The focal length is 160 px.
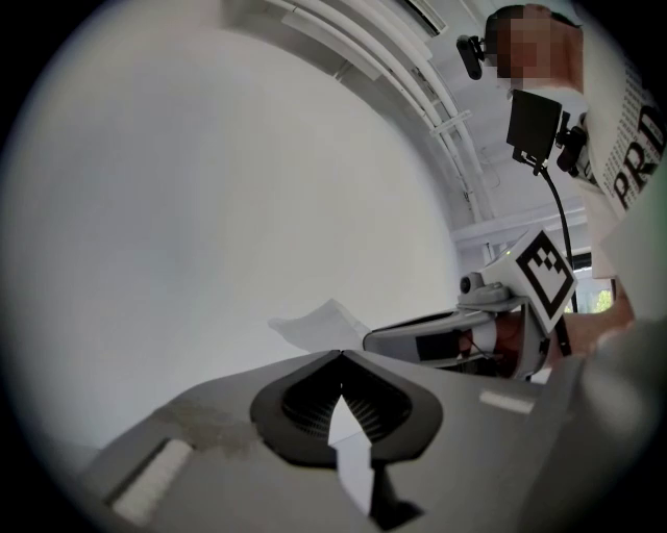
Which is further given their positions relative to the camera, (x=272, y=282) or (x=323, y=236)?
(x=323, y=236)

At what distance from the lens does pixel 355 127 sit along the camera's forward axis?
2.108 feet

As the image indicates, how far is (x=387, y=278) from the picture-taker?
22.57 inches

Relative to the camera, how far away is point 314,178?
0.44m

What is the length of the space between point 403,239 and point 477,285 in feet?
2.04

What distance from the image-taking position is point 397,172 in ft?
2.66

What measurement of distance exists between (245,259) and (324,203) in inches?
10.84

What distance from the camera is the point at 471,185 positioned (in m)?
1.34

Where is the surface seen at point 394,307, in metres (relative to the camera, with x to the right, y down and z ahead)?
(0.229, 0.154, 0.578)

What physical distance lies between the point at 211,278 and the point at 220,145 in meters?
0.33

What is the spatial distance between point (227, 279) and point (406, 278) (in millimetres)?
660

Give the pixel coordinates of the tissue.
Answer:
(316, 325)

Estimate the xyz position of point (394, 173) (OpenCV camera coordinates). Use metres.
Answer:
(0.333, -0.535, 0.779)

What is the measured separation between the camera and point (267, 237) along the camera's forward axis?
336mm

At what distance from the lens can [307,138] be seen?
0.45 meters

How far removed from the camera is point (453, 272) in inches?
48.48

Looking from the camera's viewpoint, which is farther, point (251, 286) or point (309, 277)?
point (309, 277)

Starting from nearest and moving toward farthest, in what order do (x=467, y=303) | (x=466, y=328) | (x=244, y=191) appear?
(x=466, y=328) < (x=467, y=303) < (x=244, y=191)
